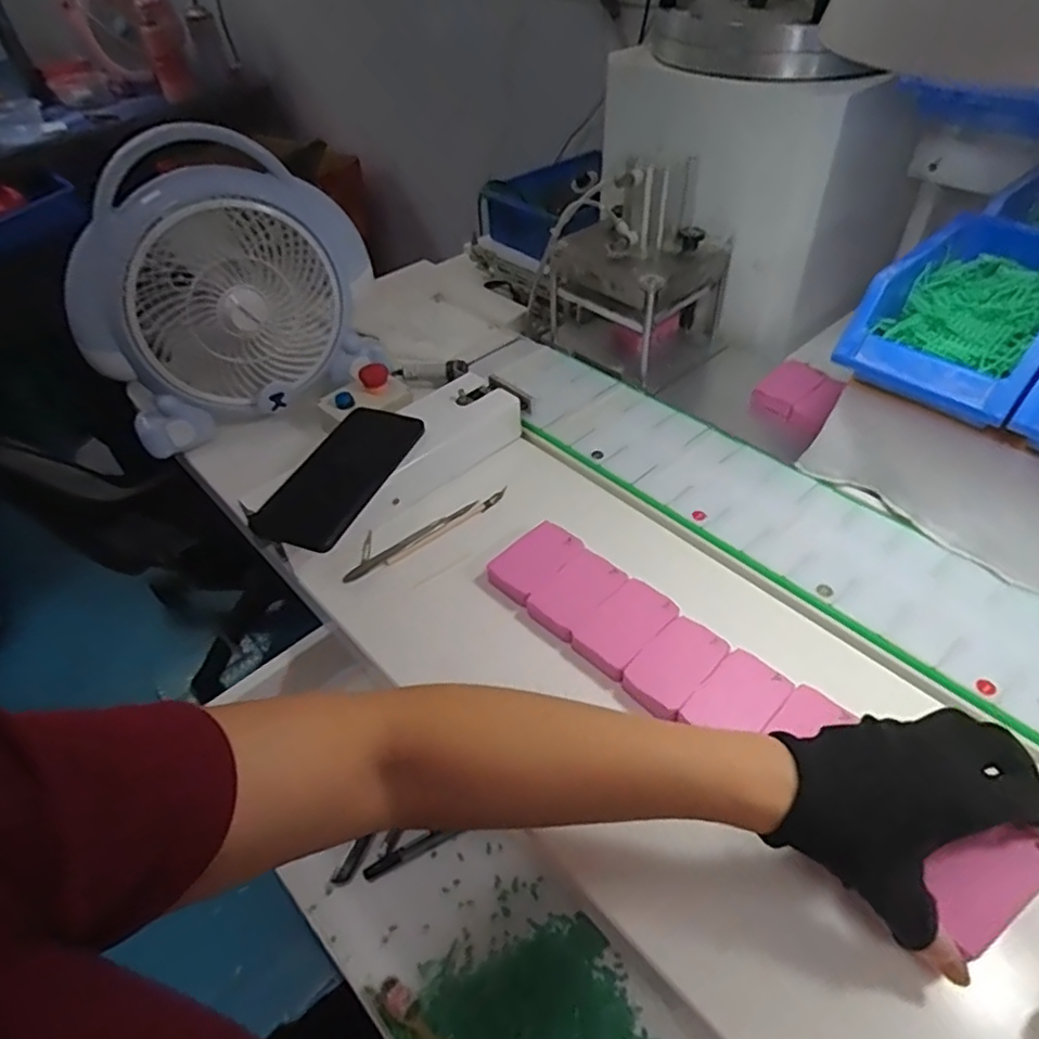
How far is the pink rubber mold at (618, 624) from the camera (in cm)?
49.2
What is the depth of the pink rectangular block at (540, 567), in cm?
54.4
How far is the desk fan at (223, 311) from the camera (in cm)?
64.9
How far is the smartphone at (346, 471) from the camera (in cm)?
57.1
